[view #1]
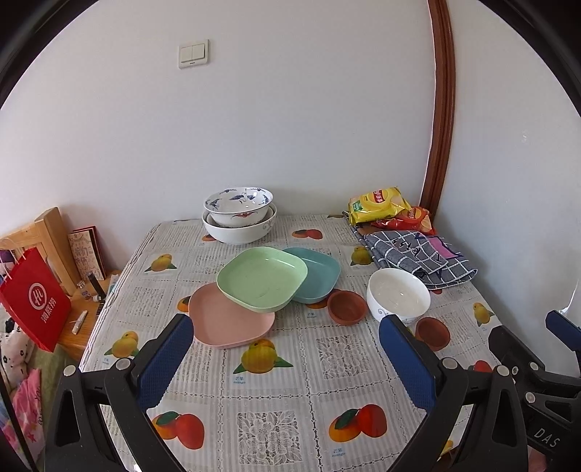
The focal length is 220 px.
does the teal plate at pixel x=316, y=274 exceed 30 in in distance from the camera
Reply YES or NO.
NO
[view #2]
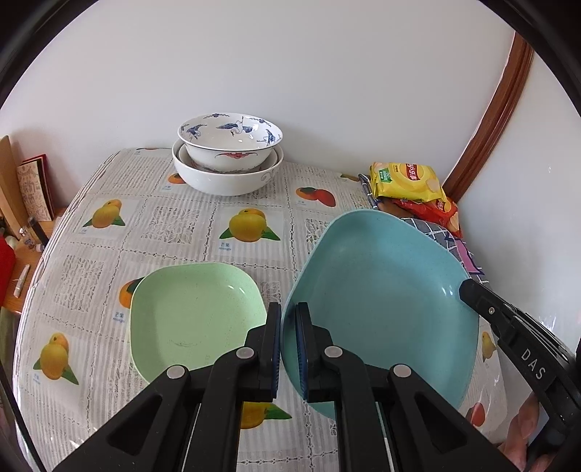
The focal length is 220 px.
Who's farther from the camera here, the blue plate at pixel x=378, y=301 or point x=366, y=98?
point x=366, y=98
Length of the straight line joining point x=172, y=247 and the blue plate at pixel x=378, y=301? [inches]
10.0
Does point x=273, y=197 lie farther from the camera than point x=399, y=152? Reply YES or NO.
NO
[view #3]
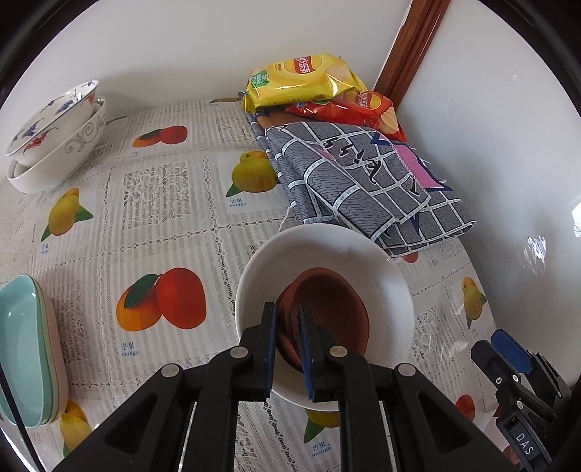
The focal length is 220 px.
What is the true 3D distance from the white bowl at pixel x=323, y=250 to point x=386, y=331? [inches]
3.0
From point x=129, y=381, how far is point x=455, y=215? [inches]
15.8
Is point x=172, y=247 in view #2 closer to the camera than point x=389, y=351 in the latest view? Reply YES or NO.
NO
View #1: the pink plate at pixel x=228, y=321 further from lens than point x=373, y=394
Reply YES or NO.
YES
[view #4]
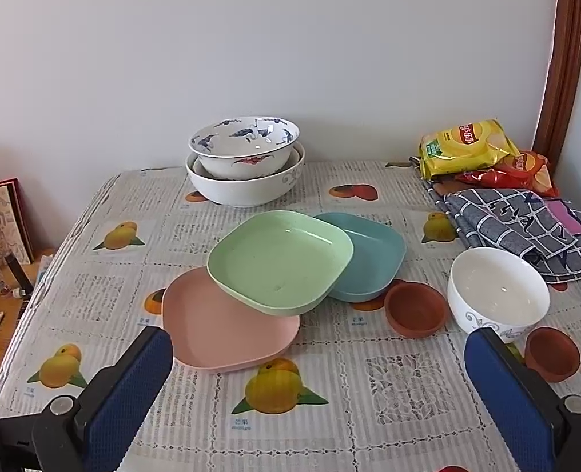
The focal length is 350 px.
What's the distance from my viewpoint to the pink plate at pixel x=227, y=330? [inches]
14.2
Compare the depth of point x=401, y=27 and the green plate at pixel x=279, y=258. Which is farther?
point x=401, y=27
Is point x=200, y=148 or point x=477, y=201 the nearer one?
point x=477, y=201
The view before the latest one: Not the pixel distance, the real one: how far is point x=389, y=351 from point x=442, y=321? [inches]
5.3
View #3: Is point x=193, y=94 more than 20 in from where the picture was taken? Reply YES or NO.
NO
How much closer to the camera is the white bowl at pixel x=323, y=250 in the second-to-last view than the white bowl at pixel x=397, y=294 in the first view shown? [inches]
8.7
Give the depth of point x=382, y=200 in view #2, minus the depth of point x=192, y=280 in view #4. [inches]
2.7
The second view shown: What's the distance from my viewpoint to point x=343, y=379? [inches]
2.5
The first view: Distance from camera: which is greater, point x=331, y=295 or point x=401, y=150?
point x=401, y=150
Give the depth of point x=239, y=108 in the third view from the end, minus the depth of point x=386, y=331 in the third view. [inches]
9.5
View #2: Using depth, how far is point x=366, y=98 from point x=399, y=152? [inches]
7.2
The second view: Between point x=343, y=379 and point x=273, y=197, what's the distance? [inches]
14.0
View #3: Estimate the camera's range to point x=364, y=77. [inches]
15.3
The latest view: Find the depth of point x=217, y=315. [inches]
14.8
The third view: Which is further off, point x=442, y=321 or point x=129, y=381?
point x=442, y=321
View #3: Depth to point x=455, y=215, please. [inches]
9.4
